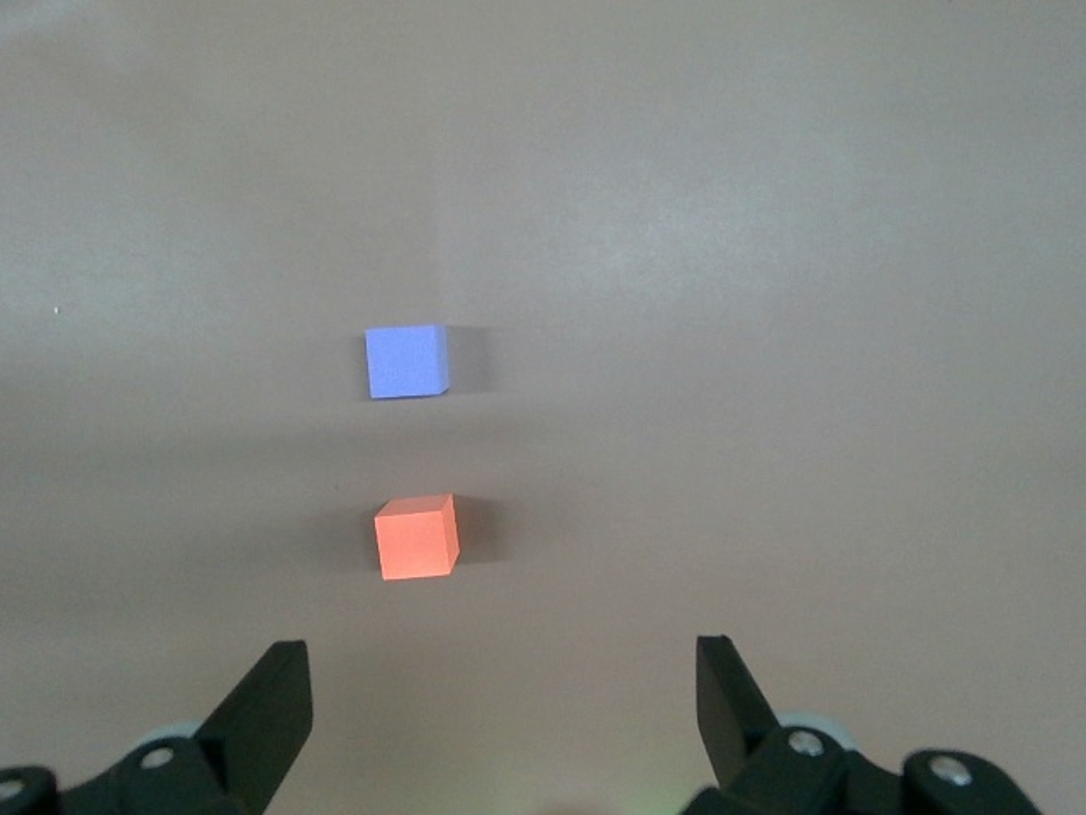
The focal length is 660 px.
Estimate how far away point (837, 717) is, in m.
0.679
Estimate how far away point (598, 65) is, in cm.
58.9
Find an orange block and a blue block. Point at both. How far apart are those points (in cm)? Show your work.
Orange block: pixel (416, 527), depth: about 59.6 cm
Blue block: pixel (409, 355), depth: about 56.9 cm
Difference across the image: about 15.3 cm
Depth difference = 59.6 - 56.9 = 2.7 cm
Distance = sqrt(difference across the image^2 + depth difference^2) = sqrt(15.3^2 + 2.7^2) = 15.5 cm
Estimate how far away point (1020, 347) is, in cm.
61.8
